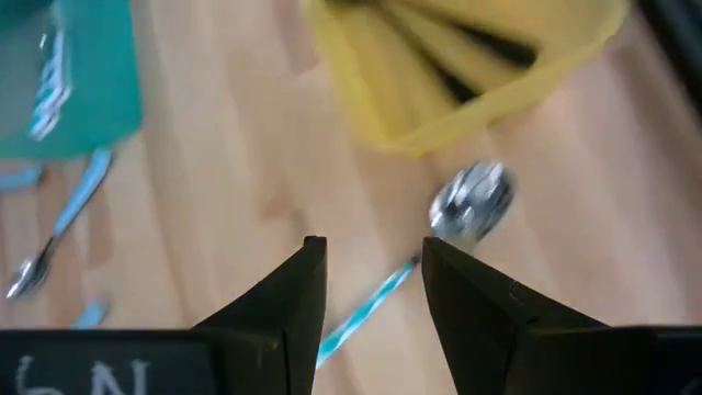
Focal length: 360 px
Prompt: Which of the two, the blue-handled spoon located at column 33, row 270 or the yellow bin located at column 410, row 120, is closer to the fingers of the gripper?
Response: The yellow bin.

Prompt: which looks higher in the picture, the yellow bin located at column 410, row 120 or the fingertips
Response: The yellow bin located at column 410, row 120.

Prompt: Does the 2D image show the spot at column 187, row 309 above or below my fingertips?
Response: Below.

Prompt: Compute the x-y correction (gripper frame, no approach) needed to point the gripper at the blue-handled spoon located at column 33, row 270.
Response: Left 0.292 m; down 0.118 m.

